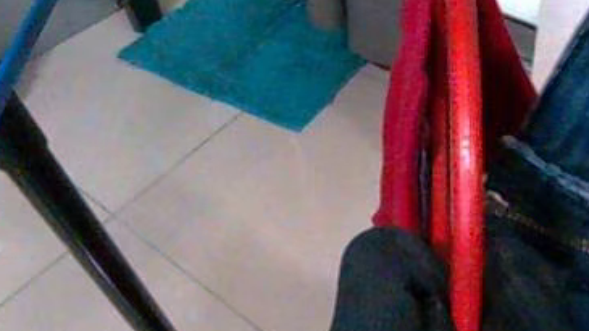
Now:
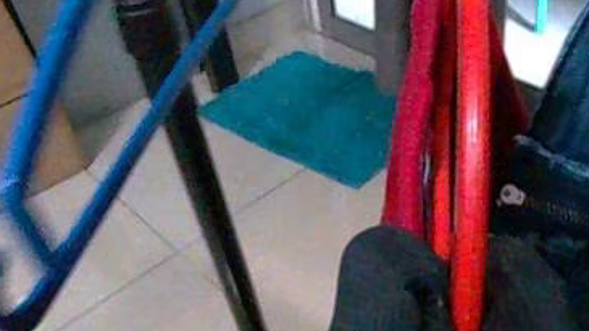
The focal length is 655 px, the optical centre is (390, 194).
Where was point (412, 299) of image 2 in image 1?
on the gripper
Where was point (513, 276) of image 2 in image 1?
on the gripper
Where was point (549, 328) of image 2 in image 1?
on the gripper
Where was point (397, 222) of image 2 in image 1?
on the gripper
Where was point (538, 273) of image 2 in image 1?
on the gripper
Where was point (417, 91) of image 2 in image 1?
on the gripper
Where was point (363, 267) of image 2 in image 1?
on the gripper
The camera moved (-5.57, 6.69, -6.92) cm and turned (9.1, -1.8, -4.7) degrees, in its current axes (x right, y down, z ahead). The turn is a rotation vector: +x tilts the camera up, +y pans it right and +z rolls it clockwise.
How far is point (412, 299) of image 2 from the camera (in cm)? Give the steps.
Same point in image 1: it moves with the camera, so can't triangulate
Estimated depth ≈ 7.0 cm
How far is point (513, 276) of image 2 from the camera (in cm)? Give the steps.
Same point in image 1: it moves with the camera, so can't triangulate
Estimated depth ≈ 7.8 cm
